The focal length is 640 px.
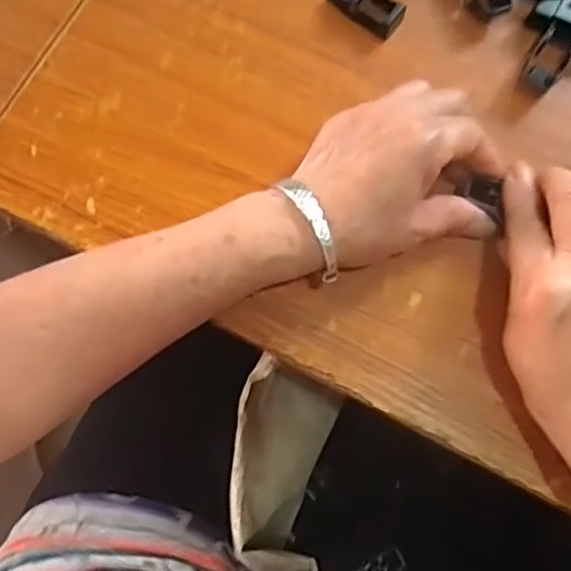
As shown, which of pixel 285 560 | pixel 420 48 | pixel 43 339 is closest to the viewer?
pixel 43 339

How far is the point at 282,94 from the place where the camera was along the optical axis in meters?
0.394

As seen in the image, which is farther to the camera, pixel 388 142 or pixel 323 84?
pixel 323 84

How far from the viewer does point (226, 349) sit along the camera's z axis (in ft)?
2.025

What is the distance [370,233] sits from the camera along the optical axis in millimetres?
327

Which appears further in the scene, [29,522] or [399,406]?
[29,522]

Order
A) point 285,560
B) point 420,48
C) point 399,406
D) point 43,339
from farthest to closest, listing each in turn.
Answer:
point 285,560
point 420,48
point 399,406
point 43,339

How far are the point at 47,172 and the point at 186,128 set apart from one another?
8.8cm

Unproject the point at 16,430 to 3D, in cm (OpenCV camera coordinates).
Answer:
(-12.5, 6.6, 31.0)

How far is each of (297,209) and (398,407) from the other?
12.4 centimetres

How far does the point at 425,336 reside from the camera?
14.55 inches

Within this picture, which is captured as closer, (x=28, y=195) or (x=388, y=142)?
(x=388, y=142)

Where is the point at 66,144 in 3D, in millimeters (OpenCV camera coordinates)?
(-135, -88, 388)

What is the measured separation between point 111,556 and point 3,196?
231 mm

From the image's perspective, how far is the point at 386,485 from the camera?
1.989 feet

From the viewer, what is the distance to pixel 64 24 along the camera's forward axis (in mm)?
405

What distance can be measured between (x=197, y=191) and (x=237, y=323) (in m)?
0.087

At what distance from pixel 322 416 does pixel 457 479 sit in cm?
17.9

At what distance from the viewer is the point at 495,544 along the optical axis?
23.40 inches

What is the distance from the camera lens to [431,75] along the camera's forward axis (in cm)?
39.7

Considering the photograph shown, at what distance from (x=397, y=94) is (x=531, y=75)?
0.346 ft

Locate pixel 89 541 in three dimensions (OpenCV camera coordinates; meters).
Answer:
(-0.123, 0.159, 0.428)

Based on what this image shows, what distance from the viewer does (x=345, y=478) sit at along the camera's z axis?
610mm
